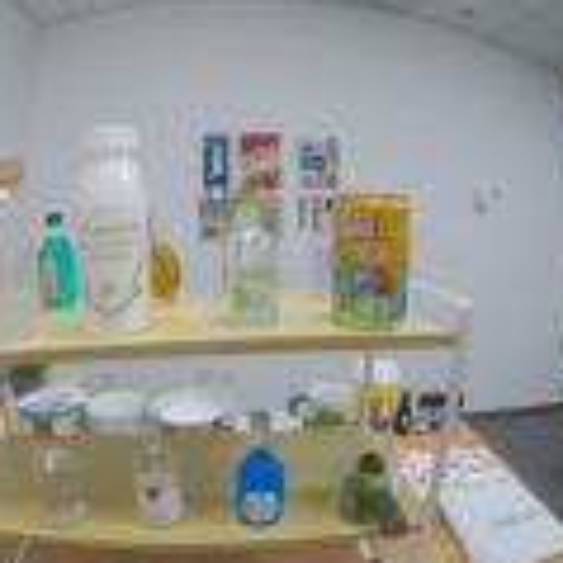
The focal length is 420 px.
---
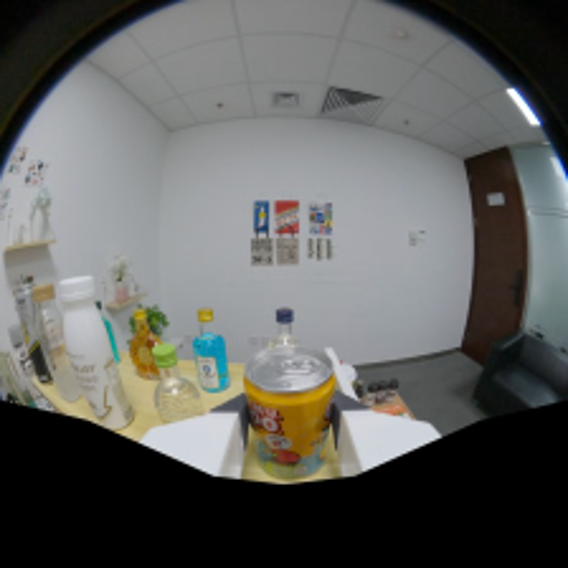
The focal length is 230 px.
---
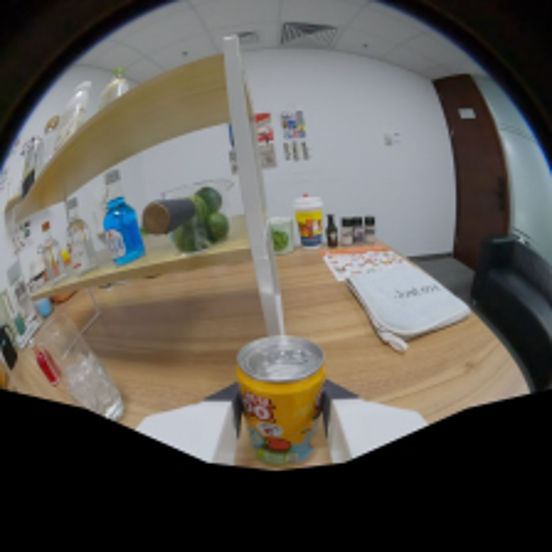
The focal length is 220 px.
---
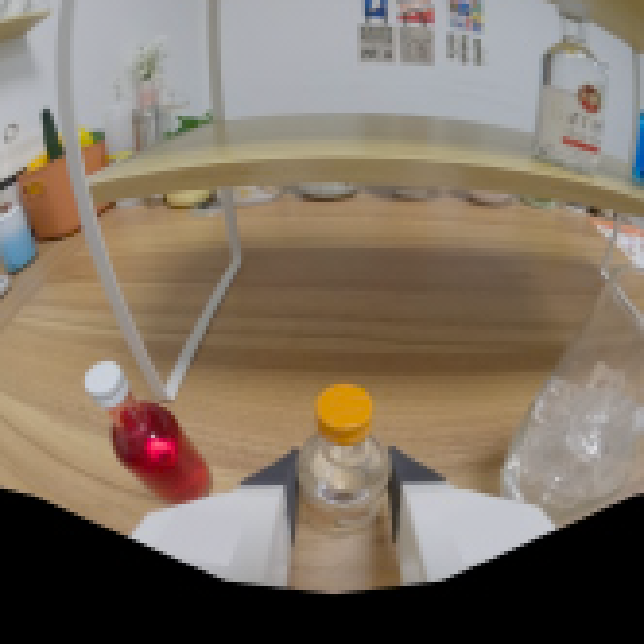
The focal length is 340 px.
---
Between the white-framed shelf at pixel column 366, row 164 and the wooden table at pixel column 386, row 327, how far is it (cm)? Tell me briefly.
About 18 centimeters apart.

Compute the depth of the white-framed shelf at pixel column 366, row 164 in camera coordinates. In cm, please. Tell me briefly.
About 11 centimeters from the camera.

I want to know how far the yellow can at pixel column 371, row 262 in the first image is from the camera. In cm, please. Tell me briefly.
Roughly 27 centimeters from the viewpoint.

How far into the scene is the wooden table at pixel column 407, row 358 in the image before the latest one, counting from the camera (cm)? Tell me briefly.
Somewhere near 22 centimeters.

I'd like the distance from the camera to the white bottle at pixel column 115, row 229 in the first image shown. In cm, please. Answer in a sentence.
That's 26 centimeters.

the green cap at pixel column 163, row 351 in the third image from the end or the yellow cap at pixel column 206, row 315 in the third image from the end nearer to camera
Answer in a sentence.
Pretty sure it's the green cap.

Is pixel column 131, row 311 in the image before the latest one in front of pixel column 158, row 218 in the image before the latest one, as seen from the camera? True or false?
False

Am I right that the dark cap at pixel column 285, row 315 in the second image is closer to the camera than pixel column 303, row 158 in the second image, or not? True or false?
True

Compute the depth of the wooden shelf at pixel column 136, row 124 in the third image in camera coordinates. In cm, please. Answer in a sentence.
It's roughly 16 centimeters from the lens.

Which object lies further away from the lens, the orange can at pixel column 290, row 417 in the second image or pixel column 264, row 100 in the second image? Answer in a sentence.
I think pixel column 264, row 100 in the second image.

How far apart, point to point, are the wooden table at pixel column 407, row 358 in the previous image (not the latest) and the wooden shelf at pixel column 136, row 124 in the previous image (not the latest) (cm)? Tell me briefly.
Around 43 centimeters, point to point.

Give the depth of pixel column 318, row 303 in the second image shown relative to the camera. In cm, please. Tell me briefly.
197 centimeters, roughly.

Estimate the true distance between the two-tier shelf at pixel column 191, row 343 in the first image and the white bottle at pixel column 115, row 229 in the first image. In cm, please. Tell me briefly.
Close to 9 centimeters.

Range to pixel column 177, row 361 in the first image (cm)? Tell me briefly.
About 209 centimeters from the camera.

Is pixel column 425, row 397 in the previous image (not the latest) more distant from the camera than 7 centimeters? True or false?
True

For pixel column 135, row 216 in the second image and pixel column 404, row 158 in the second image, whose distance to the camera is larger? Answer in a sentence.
I'd go with pixel column 404, row 158 in the second image.

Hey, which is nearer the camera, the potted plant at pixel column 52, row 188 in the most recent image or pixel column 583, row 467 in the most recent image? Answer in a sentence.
Pixel column 583, row 467 in the most recent image sits closer.

